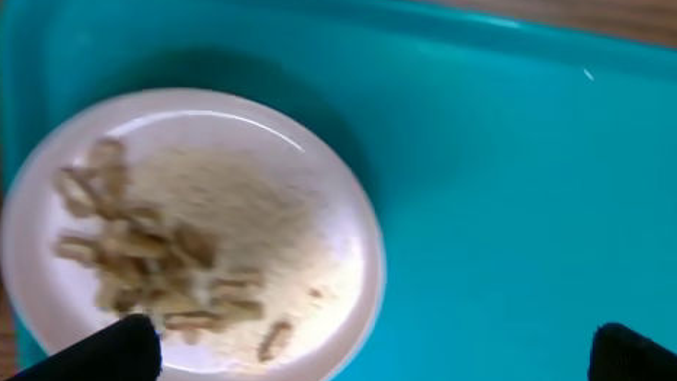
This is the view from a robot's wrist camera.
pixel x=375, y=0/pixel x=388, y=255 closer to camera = Pixel x=375, y=0
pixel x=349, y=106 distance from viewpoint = 238 mm
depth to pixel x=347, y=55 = 229 mm
